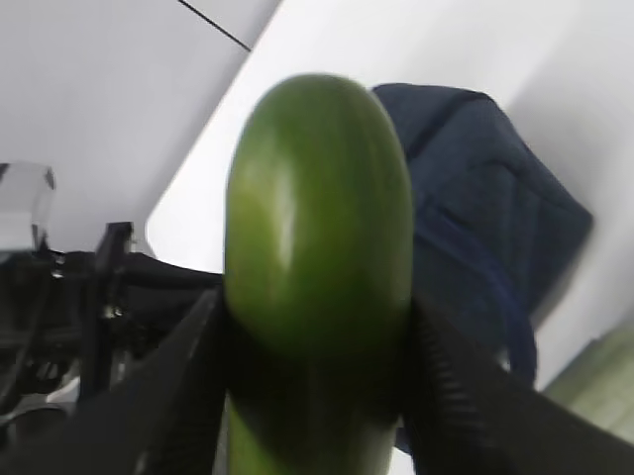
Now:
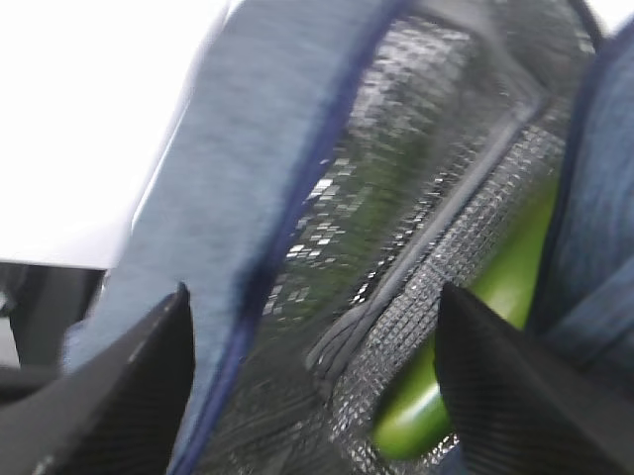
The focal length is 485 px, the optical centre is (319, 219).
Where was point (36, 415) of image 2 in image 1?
on the gripper
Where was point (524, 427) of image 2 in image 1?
on the gripper
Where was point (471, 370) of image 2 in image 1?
on the gripper
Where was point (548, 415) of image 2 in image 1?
on the gripper
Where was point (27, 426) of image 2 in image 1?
on the gripper
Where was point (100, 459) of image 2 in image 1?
on the gripper
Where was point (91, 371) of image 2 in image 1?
on the gripper
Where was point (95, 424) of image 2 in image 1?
on the gripper
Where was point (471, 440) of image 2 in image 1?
on the gripper
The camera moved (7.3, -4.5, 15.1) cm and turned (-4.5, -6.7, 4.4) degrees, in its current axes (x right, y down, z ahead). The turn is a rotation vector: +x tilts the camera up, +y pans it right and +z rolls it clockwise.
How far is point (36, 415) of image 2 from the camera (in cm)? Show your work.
Match in image 1: it moves with the camera, so can't triangulate
Depth ≈ 6.9 cm
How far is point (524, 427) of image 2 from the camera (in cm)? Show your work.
Match in image 1: it moves with the camera, so can't triangulate
Depth ≈ 7.7 cm
